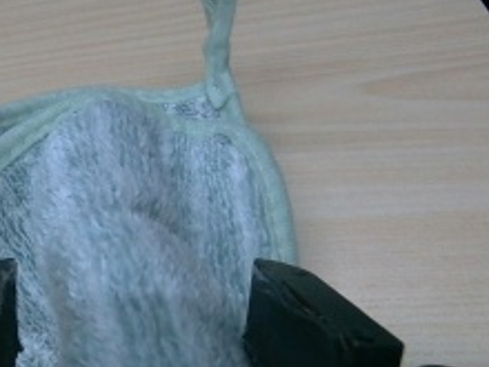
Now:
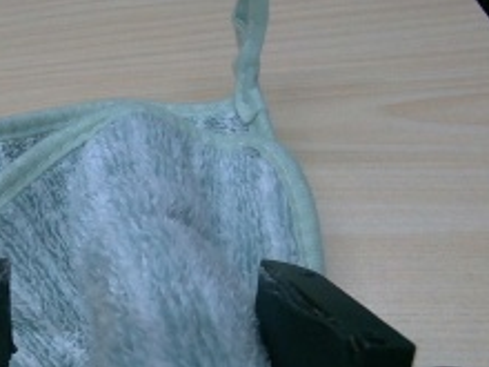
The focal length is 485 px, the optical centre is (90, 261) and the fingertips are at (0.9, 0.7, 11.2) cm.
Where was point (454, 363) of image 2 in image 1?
[430, 351]
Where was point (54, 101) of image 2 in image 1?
[25, 92]
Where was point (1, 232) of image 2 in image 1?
out of view
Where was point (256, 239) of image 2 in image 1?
[228, 230]
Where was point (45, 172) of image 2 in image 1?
[6, 168]
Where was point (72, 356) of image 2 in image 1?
[40, 359]
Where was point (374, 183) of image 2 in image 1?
[349, 165]
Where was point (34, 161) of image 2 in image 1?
out of view
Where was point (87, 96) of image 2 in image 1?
[58, 86]
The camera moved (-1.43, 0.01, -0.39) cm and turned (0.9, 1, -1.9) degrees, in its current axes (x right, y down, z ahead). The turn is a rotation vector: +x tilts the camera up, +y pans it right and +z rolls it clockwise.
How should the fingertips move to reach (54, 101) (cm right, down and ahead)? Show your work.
In image 1: (25, 92)
Lens distortion: small
With the camera's turn undone = (25, 92) rotated by (-0.9, -1, 1.9) degrees = (22, 98)
Parallax in x = 22 - 54 = -32 px
Pixels from centre = 22 - 90 = -68 px
Depth = (focal length * move right - pixels from centre * move ahead) / parallax = (485 * (-1.43) - (-68) * (-0.39)) / (-32) = (-693.55 - 26.52) / (-32) = -720.07 / (-32) = 22.5 cm
Right of the camera = (x - centre x) * depth / focal length = (54 - 90) * 22.5 / 485 = -1.7 cm
Down from the camera = (y - centre y) * depth / focal length = (101 - 261) * 22.5 / 485 = -7.4 cm
From the fingertips = (right, down, depth) - fingertips = (-1.7, -7.4, 22.5) - (0.9, 0.7, 11.2) = (-2.6, -8.1, 11.3) cm
Between the fingers? no
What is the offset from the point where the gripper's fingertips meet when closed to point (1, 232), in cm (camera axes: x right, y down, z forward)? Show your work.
In image 1: out of view, so can't triangulate
Depth by eye ~ 14.6 cm
Right of the camera = (x - centre x) * depth / focal length = (1 - 90) * 14.6 / 485 = -2.7 cm
Down from the camera = (y - centre y) * depth / focal length = (232 - 261) * 14.6 / 485 = -0.9 cm
From the fingertips = (right, down, depth) - fingertips = (-2.7, -0.9, 14.6) - (0.9, 0.7, 11.2) = (-3.6, -1.6, 3.4) cm
Between the fingers? no
